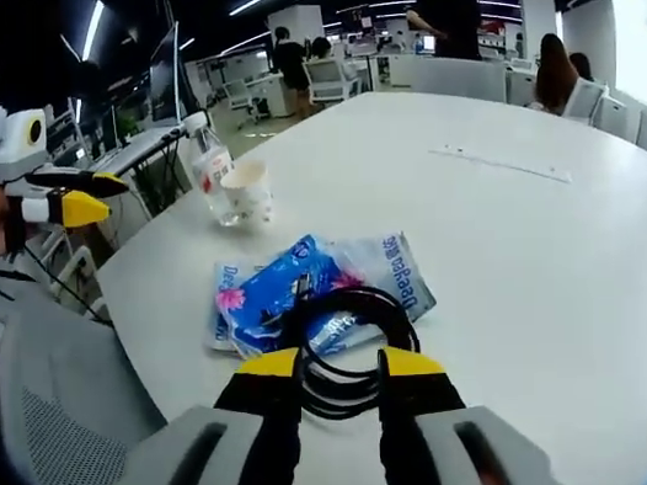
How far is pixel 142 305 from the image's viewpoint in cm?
29.2

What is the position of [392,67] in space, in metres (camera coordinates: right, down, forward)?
(1.490, -3.827, 4.585)

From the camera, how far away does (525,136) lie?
46.5cm

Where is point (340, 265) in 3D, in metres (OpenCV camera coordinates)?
(0.015, 0.021, 0.240)

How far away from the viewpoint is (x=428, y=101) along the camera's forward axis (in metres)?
0.771

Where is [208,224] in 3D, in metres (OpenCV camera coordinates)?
(-0.194, -0.029, 0.408)

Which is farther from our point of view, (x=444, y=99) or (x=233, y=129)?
(x=233, y=129)

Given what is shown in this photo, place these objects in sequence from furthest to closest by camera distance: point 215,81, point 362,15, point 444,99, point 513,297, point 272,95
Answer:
point 215,81, point 272,95, point 362,15, point 444,99, point 513,297

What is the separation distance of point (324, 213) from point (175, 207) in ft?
1.162

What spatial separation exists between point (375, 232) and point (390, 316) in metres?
0.133

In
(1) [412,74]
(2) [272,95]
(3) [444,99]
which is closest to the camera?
(3) [444,99]

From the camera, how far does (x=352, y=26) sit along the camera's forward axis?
2.660 meters

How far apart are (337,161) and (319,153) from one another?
7.5 centimetres

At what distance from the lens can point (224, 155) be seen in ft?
1.089

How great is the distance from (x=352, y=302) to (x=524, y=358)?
0.165m

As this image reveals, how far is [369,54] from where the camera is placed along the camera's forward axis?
279.4cm

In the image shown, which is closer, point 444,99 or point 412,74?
point 444,99

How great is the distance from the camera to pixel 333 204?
0.377m

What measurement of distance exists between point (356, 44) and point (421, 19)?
1.920 meters

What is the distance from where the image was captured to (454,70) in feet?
2.731

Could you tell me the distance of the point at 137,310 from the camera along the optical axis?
11.26 inches

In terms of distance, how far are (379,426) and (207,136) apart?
1.247ft

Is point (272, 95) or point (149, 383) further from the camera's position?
point (272, 95)
